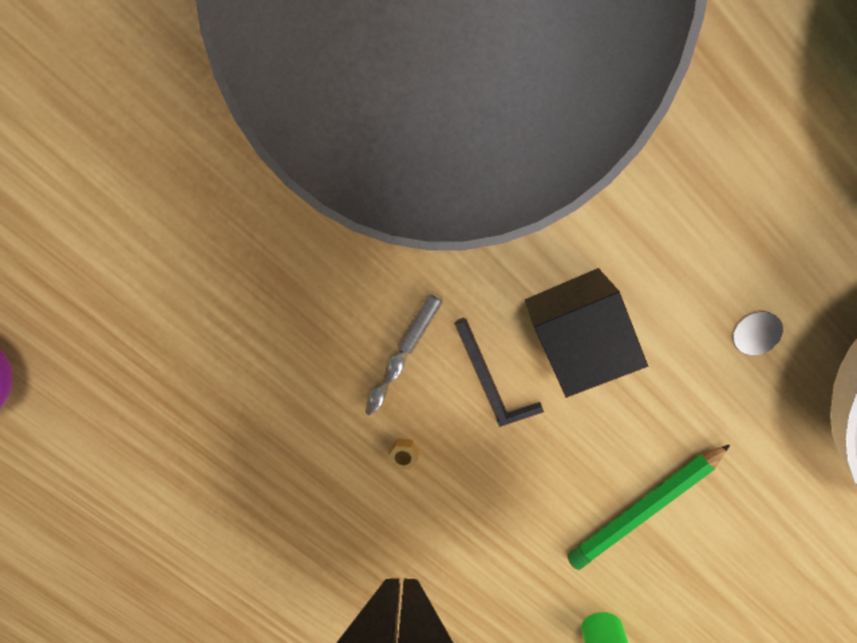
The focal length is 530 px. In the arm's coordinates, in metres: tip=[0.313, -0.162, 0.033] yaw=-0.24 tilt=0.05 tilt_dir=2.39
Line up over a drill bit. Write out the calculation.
Drill bit: at (405, 348)
Where the gripper would land: (429, 380)
Gap right in the picture ~ -0.010 m
Gap up in the picture ~ 0.019 m
Picture right, in the arm's axes = (cos(yaw), sin(yaw)) = (cos(-0.24), sin(-0.24)) = (0.971, -0.238)
Picture up, in the arm's axes = (-sin(yaw), cos(yaw)) = (0.238, 0.971)
Move = gap right * picture right + gap up * picture up = -0.010 * (0.971, -0.238) + 0.019 * (0.238, 0.971) = (-0.005, 0.021) m
Goal = tip + move = (0.313, -0.162) + (-0.005, 0.021) = (0.308, -0.141) m
Distance to move = sqrt((-0.005)**2 + 0.021**2) = 0.022 m
Lined up before the move (within 0.02 m)? 0.022 >= 0.02, so no
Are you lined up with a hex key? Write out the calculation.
Hex key: at (489, 382)
Where the gripper would land: (429, 380)
Gap right in the picture ~ 0.027 m
Gap up in the picture ~ 0.002 m
Picture right, in the arm's axes = (cos(yaw), sin(yaw)) = (cos(-0.24), sin(-0.24)) = (0.971, -0.238)
Picture up, in the arm's axes = (-sin(yaw), cos(yaw)) = (0.238, 0.971)
Move = gap right * picture right + gap up * picture up = 0.027 * (0.971, -0.238) + 0.002 * (0.238, 0.971) = (0.027, -0.004) m
Goal = tip + move = (0.313, -0.162) + (0.027, -0.004) = (0.340, -0.166) m
Distance to move = sqrt(0.027**2 + (-0.004)**2) = 0.027 m
Lined up (within 0.02 m)? 0.027 >= 0.02, so no
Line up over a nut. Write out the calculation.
Nut: at (399, 460)
Where the gripper would land: (429, 380)
Gap right in the picture ~ -0.015 m
Gap up in the picture ~ -0.043 m
Picture right, in the arm's axes = (cos(yaw), sin(yaw)) = (cos(-0.24), sin(-0.24)) = (0.971, -0.238)
Picture up, in the arm's axes = (-sin(yaw), cos(yaw)) = (0.238, 0.971)
Move = gap right * picture right + gap up * picture up = -0.015 * (0.971, -0.238) + (-0.043) * (0.238, 0.971) = (-0.025, -0.038) m
Goal = tip + move = (0.313, -0.162) + (-0.025, -0.038) = (0.288, -0.200) m
Distance to move = sqrt((-0.025)**2 + (-0.038)**2) = 0.045 m
Lined up before the move (within 0.02 m)? 0.045 >= 0.02, so no
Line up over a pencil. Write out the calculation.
Pencil: at (646, 507)
Where the gripper would land: (429, 380)
Gap right in the picture ~ 0.104 m
Gap up in the picture ~ -0.062 m
Picture right, in the arm's axes = (cos(yaw), sin(yaw)) = (cos(-0.24), sin(-0.24)) = (0.971, -0.238)
Picture up, in the arm's axes = (-sin(yaw), cos(yaw)) = (0.238, 0.971)
Move = gap right * picture right + gap up * picture up = 0.104 * (0.971, -0.238) + (-0.062) * (0.238, 0.971) = (0.086, -0.085) m
Goal = tip + move = (0.313, -0.162) + (0.086, -0.085) = (0.399, -0.247) m
Distance to move = sqrt(0.086**2 + (-0.085)**2) = 0.121 m
Lined up before the move (within 0.02 m)? 0.121 >= 0.02, so no
